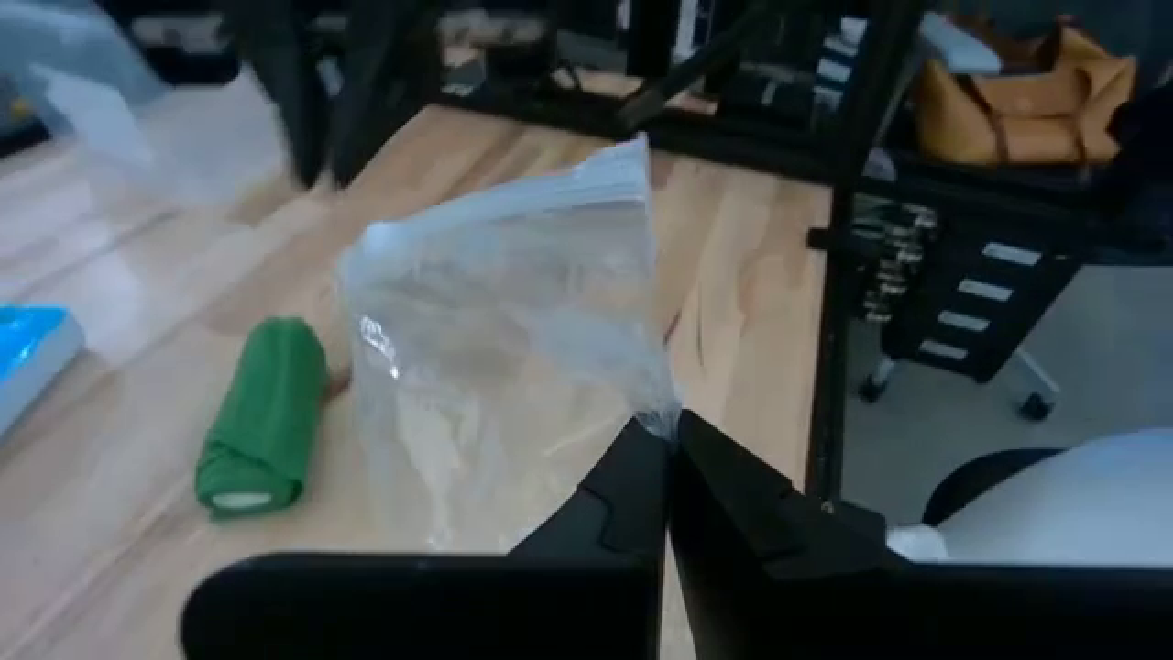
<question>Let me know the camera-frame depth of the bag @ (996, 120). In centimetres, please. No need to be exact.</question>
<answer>Approx. 118 cm</answer>
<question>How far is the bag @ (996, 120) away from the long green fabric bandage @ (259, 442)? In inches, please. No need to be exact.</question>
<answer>Approx. 56 in</answer>
